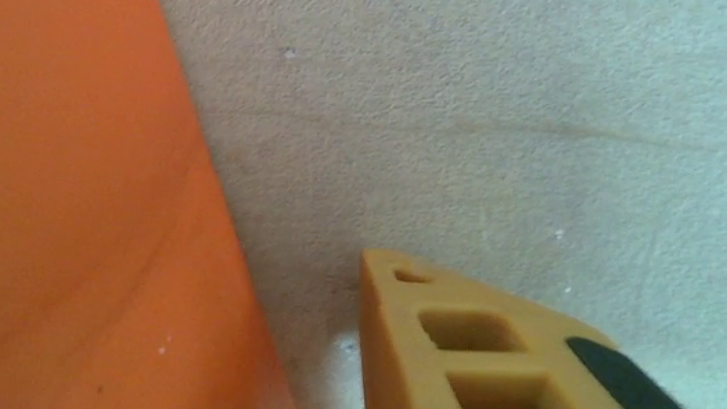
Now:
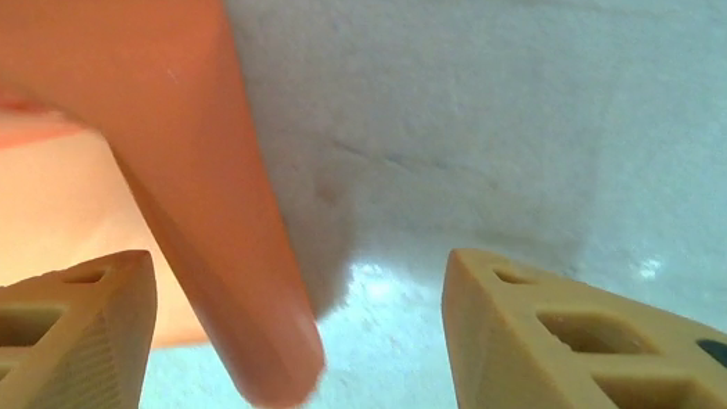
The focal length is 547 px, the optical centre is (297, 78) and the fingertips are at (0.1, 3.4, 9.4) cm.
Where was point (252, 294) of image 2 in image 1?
out of view
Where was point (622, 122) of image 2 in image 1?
[667, 258]
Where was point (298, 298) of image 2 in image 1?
out of view
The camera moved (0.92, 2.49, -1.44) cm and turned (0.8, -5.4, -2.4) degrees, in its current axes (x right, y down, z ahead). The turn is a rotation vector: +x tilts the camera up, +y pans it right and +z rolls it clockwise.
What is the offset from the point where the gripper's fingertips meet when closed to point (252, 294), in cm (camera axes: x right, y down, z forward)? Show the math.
In image 1: out of view, so can't triangulate
Depth ≈ 9.5 cm
Right of the camera = (x − centre x) × depth ÷ focal length = (252 − 297) × 9.5 ÷ 547 = -0.8 cm
Down from the camera = (y − centre y) × depth ÷ focal length = (294 − 78) × 9.5 ÷ 547 = 3.8 cm
From the fingertips = (right, down, depth) − fingertips = (-0.8, 3.8, 9.5) − (0.1, 3.4, 9.4) = (-0.9, 0.4, 0.1) cm
Between the fingers? yes
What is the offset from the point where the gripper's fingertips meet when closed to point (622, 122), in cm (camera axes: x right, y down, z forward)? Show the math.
In image 1: (667, 258)
Lens distortion: small
Without the rotation = (667, 258) rotated by (-0.8, 5.4, 2.4) degrees = (741, 298)
Disparity in y = 298 − 122 = 176 px
Pixels from centre = 298 − 78 = 220 px
Depth = (focal length × move down − pixels from centre × move ahead) ÷ disparity = (547 × 2.49 − 220 × (-1.44)) ÷ 176 = (1362.03 − (-316.8)) ÷ 176 = 1678.83 ÷ 176 = 9.5 cm
Right of the camera = (x − centre x) × depth ÷ focal length = (622 − 297) × 9.5 ÷ 547 = 5.6 cm
Down from the camera = (y − centre y) × depth ÷ focal length = (122 − 78) × 9.5 ÷ 547 = 0.8 cm
From the fingertips = (right, down, depth) − fingertips = (5.6, 0.8, 9.5) − (0.1, 3.4, 9.4) = (5.5, -2.6, 0.1) cm
Between the fingers? no
